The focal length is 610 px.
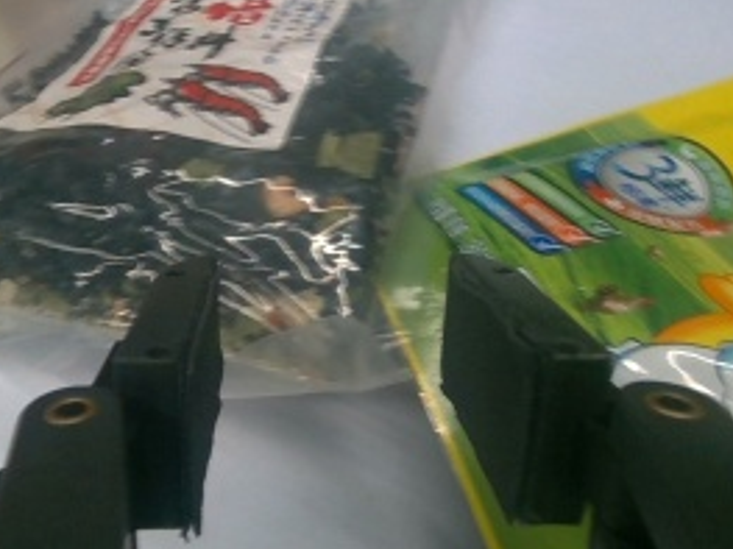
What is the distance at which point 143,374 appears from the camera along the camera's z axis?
0.068 m

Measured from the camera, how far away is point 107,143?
0.540 feet

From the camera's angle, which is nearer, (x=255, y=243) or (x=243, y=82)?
(x=255, y=243)

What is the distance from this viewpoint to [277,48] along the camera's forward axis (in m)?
0.193

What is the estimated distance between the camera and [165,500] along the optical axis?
0.235ft

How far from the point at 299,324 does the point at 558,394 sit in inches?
2.83

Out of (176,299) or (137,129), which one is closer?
(176,299)

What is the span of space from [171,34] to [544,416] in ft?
0.629

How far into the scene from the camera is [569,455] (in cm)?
7.7

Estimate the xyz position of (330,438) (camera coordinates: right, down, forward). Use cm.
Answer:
(-0.9, 3.9, 14.4)

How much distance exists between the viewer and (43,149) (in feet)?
0.544

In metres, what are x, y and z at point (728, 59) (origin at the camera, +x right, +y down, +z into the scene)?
(0.124, -0.075, 0.227)

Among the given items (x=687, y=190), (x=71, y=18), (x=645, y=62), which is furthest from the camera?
(x=71, y=18)

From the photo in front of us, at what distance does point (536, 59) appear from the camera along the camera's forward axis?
0.234 m

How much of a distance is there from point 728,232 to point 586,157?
0.038 m

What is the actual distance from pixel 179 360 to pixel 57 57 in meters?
0.206

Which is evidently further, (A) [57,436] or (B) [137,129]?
(B) [137,129]

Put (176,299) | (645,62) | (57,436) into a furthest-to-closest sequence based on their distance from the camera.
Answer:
1. (645,62)
2. (176,299)
3. (57,436)

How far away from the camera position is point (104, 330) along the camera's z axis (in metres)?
0.141

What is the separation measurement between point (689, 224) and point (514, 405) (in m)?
0.101

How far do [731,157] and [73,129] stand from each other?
0.602 feet

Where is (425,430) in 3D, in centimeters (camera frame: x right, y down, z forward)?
(1.3, 3.6, 14.5)

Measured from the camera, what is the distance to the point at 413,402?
0.492ft
